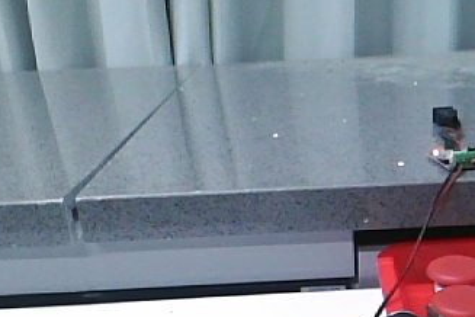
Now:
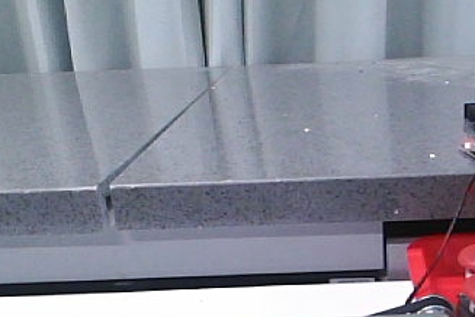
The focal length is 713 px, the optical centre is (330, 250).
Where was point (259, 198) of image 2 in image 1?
[228, 209]
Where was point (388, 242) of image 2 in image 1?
[359, 249]
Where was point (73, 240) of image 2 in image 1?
[40, 252]
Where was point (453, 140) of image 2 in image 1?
[422, 146]
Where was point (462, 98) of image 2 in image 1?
[431, 100]
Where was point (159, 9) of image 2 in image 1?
[124, 7]
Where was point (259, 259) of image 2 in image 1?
[230, 268]
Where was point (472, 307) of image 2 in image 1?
out of view
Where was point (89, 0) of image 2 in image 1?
out of view
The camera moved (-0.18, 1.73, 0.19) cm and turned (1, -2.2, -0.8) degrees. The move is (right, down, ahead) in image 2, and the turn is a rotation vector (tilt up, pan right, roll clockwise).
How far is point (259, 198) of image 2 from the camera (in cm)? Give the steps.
In image 1: (228, 209)
Lens distortion: small
Without the rotation = (228, 209) rotated by (-1, 2.2, 0.8) degrees = (256, 220)
Parallax in y = 220 - 198 = 22 px
Pixels from centre = 220 - 250 = -30 px
Depth = (focal length · move down - pixels from centre · move ahead) / parallax = (713 · 1.73 - (-30) · 0.19) / 22 = (1233.49 - (-5.7)) / 22 = 1239.19 / 22 = 56.3 cm
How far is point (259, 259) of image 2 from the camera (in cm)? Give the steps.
In image 1: (230, 268)
Lens distortion: small
Without the rotation = (230, 268) rotated by (-1, 2.2, 0.8) degrees = (257, 279)
Parallax in y = 279 - 259 = 20 px
Pixels from centre = 279 - 250 = 29 px
Depth = (focal length · move down - pixels from centre · move ahead) / parallax = (713 · 1.73 - 29 · 0.19) / 20 = (1233.49 - 5.51) / 20 = 1227.98 / 20 = 61.4 cm
